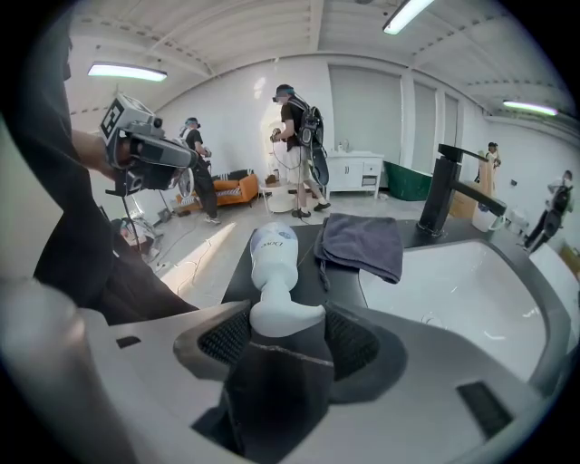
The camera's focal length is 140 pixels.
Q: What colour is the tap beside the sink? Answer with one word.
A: Black
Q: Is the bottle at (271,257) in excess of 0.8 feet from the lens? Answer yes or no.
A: no
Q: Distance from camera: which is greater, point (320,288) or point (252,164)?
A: Farther: point (252,164)
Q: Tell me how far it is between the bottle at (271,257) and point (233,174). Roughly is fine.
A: approx 10 feet
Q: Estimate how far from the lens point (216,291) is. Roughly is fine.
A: About 3 feet from the camera.
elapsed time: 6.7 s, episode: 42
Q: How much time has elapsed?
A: The elapsed time is 6.7 s.
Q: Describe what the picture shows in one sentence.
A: A gripper camera looks over a white bottle and a folded dark cloth next to a sink with a black tap, while several people stand around a bright white room behind.
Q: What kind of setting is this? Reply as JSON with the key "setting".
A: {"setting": "large indoor room with white walls"}
